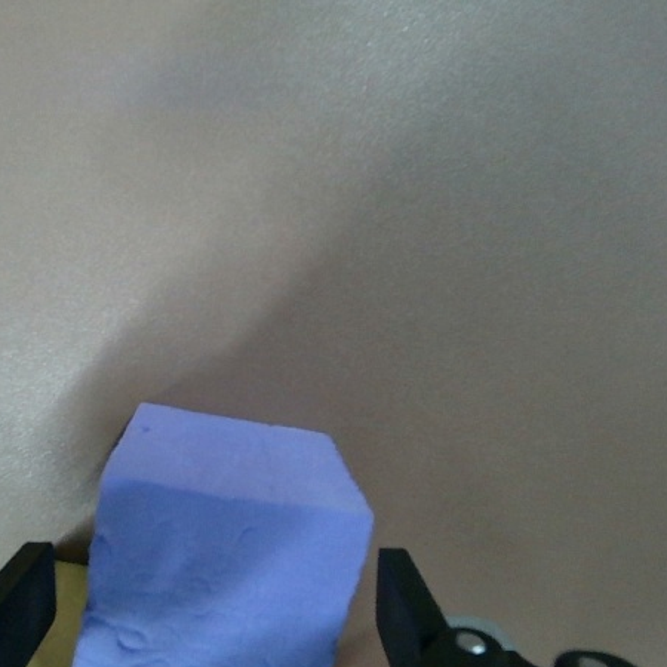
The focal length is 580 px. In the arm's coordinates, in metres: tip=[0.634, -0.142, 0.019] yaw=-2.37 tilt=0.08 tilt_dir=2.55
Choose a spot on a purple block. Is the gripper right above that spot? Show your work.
Purple block: at (218, 586)
Where the gripper would land: (216, 579)
Gap right in the image: about 0.003 m
Gap up in the image: about 0.018 m
Image right, in the arm's axes = (cos(yaw), sin(yaw)) = (cos(-2.37), sin(-2.37)) = (-0.717, -0.697)
Image up, in the arm's axes = (-sin(yaw), cos(yaw)) = (0.697, -0.717)
Move = gap right * image right + gap up * image up = 0.003 * (-0.717, -0.697) + 0.018 * (0.697, -0.717) = (0.010, -0.015) m
New position = tip + move = (0.634, -0.142) + (0.010, -0.015) = (0.644, -0.157) m
Distance to move = sqrt(0.010^2 + (-0.015)^2) = 0.018 m
Lined up (within 0.02 m)? 0.018 < 0.02, so yes
